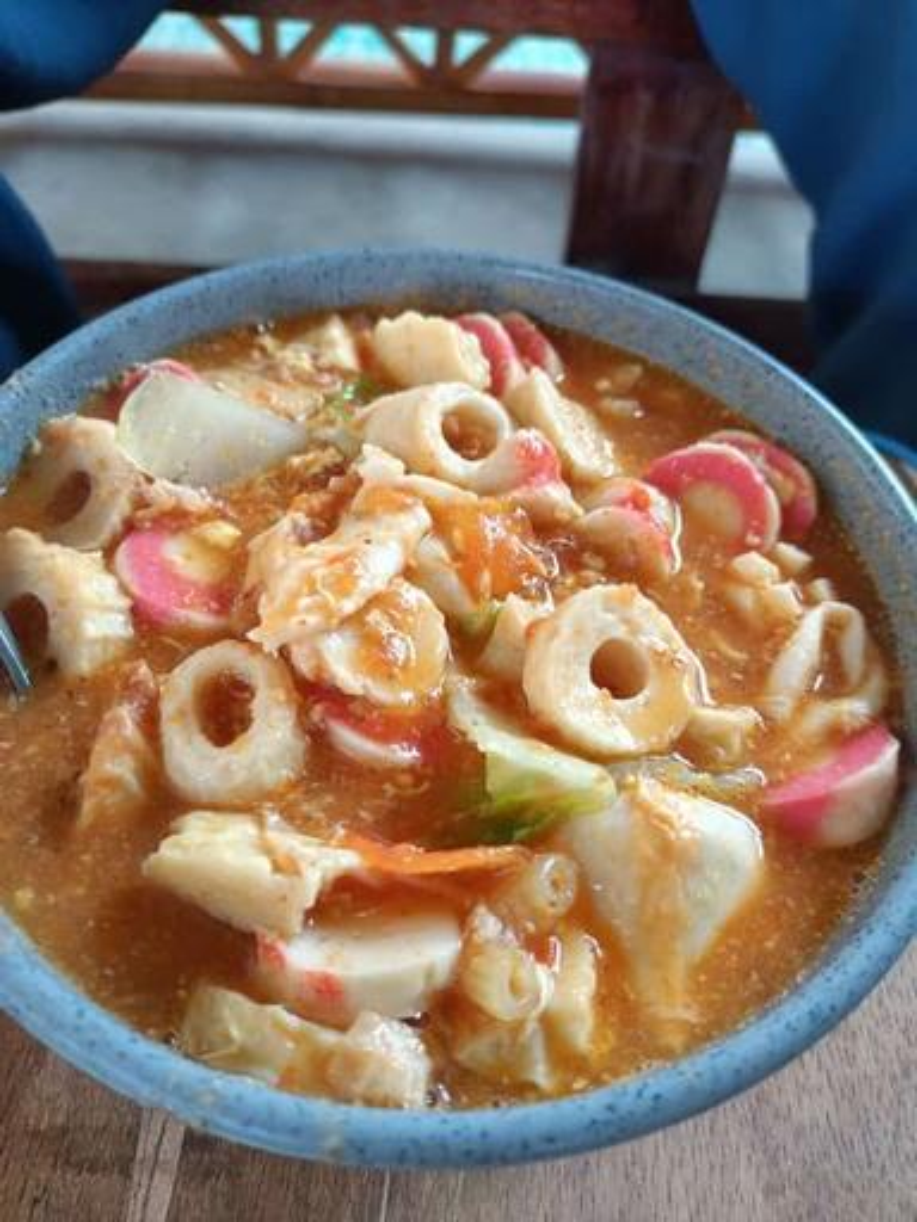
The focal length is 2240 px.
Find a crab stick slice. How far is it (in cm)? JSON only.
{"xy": [361, 965], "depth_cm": 35.2}
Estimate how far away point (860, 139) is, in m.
0.50
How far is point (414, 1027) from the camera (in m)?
0.35
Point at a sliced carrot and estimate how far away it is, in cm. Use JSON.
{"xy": [431, 858], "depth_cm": 36.4}
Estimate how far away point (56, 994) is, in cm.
34.8
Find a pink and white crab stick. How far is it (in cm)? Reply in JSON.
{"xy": [839, 793], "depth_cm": 38.5}
